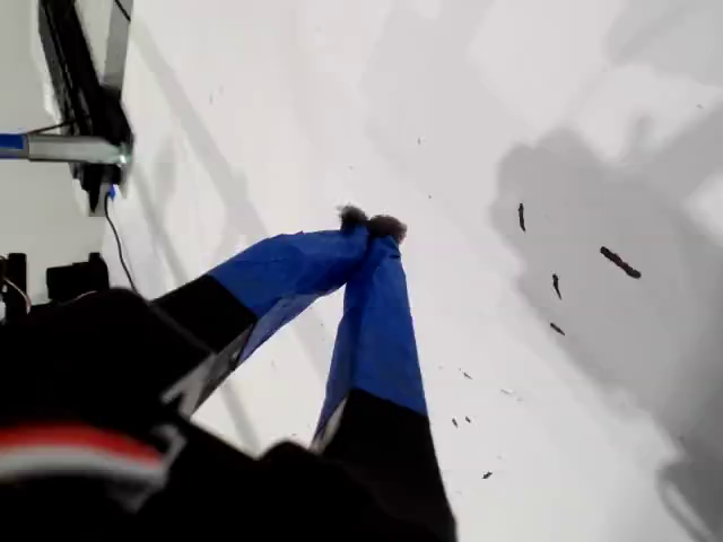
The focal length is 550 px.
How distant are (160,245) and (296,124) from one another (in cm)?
31.1

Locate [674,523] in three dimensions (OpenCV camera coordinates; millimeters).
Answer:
(108, 85, 189)

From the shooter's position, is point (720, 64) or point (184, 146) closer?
point (720, 64)

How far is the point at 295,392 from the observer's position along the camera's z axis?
37.5 centimetres

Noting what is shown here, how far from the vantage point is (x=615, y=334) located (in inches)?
7.83

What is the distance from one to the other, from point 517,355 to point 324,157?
155mm

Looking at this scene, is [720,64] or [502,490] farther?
[502,490]

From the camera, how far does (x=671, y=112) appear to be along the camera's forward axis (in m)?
0.179

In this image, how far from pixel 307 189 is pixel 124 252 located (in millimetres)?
464

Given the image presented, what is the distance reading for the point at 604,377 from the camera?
0.667ft

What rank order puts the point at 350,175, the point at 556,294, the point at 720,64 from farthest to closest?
1. the point at 350,175
2. the point at 556,294
3. the point at 720,64

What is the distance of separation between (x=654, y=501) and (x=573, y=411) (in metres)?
0.039

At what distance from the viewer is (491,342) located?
9.39 inches

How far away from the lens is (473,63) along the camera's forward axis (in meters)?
0.231

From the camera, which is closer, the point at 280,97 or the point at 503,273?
the point at 503,273

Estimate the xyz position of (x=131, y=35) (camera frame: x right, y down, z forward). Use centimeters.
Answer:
(-21.4, -22.4, 52.8)

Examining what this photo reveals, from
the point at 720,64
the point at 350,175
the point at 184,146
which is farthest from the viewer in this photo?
the point at 184,146

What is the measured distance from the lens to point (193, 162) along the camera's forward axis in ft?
1.529

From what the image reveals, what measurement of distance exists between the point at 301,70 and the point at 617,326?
0.720 feet

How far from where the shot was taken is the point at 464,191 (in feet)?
0.789

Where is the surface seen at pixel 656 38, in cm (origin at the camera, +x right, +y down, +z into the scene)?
(9.6, -7.5, 18.0)

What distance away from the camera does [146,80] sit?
1.715 feet

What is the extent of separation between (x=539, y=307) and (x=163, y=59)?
40.4 cm
